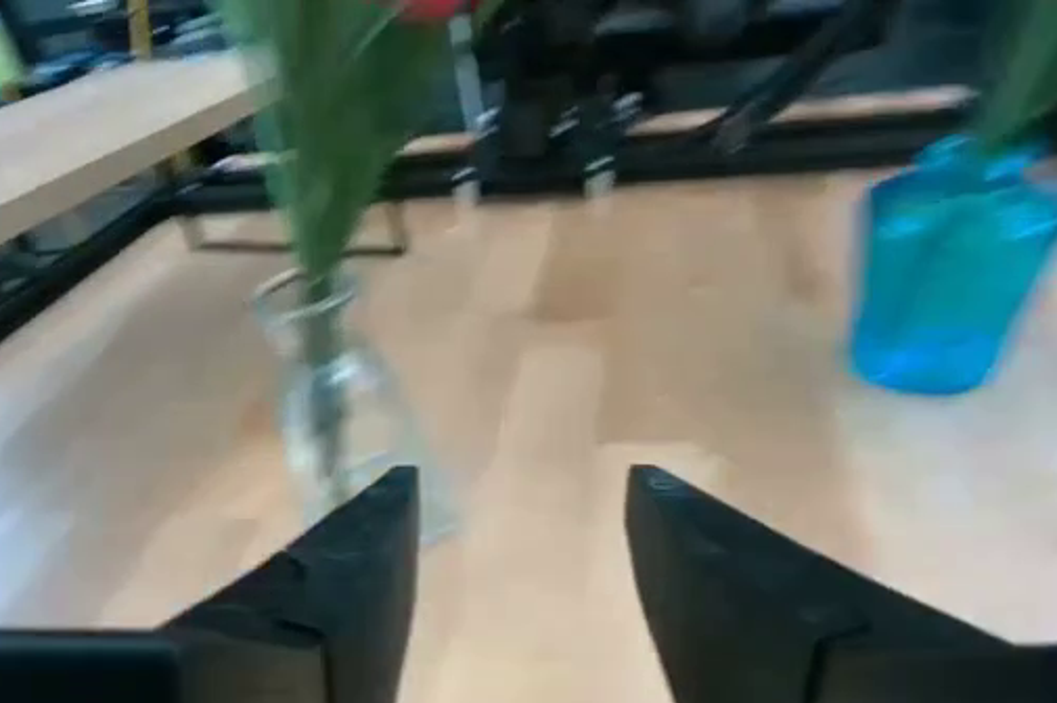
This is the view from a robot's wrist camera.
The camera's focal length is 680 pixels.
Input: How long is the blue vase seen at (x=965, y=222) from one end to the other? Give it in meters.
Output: It measures roughly 0.096 meters.
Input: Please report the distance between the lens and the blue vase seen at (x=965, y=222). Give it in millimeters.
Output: Around 244 millimeters.
